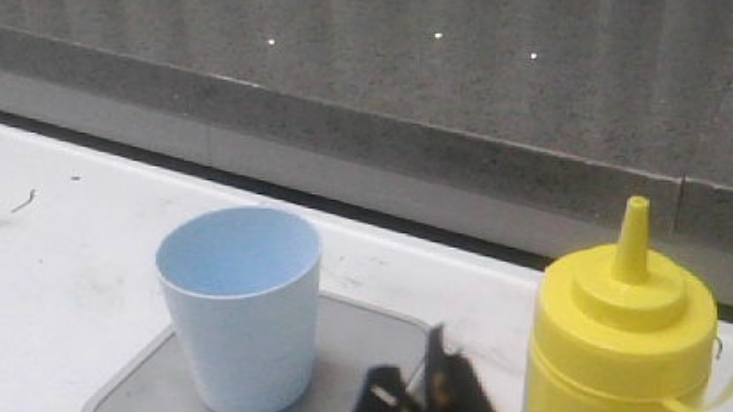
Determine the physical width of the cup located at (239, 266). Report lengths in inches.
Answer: 2.6 in
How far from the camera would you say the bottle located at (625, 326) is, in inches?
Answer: 11.3 in
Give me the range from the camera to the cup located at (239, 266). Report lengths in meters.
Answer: 0.428 m
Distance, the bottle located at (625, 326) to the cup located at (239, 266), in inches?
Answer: 8.2 in
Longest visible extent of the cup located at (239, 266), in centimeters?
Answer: 10.0 cm
